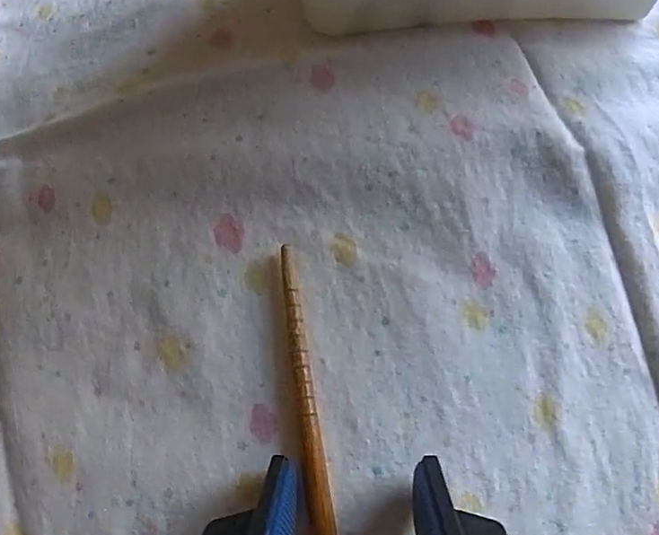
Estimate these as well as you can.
distance from camera to the spot at pixel column 194, row 89? (Unit: centimetres)
16

What's the z-distance of the spot at pixel column 271, row 305 from the camera? (Unit: centimetres)
14

Is the spot at pixel column 149, row 245 further away from the camera than the spot at pixel column 610, row 49?
no

